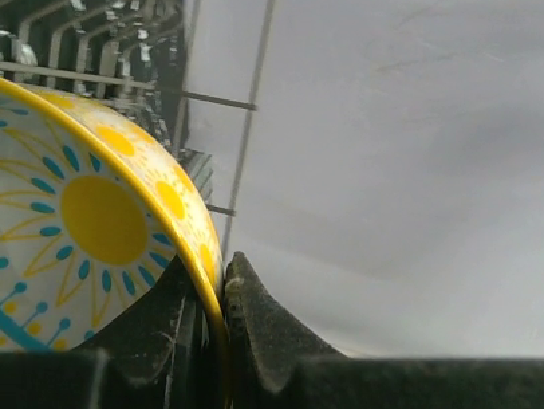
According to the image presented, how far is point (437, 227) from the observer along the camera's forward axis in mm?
583

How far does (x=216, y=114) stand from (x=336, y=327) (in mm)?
336

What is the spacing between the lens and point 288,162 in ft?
1.908

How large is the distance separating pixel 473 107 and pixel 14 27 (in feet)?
1.302

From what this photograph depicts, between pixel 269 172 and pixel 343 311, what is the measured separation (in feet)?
0.733

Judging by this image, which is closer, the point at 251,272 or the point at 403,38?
the point at 251,272

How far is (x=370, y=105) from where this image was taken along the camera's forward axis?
0.518m

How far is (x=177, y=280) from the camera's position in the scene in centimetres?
11.1

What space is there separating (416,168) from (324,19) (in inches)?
6.98

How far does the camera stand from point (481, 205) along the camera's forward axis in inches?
21.80

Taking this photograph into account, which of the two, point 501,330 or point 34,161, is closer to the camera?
point 34,161

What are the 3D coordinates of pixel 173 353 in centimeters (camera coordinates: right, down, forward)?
(-1.4, 2.1, 7.5)

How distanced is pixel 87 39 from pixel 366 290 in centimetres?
46.6

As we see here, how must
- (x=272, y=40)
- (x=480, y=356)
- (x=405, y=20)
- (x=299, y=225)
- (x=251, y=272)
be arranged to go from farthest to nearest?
(x=480, y=356) > (x=299, y=225) > (x=272, y=40) > (x=405, y=20) > (x=251, y=272)

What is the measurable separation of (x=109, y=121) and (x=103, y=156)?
0.019m

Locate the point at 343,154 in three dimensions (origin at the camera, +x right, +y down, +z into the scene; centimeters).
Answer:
(7.4, -5.2, 55.8)

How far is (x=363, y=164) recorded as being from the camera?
55.9 centimetres

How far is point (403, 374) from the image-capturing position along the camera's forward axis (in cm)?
3.4

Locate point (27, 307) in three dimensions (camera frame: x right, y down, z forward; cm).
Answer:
(-8.0, 3.4, 16.5)

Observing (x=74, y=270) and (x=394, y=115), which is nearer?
(x=74, y=270)

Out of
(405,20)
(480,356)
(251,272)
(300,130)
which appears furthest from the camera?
(480,356)

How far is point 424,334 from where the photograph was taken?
26.94 inches

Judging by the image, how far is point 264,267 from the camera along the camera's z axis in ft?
2.259
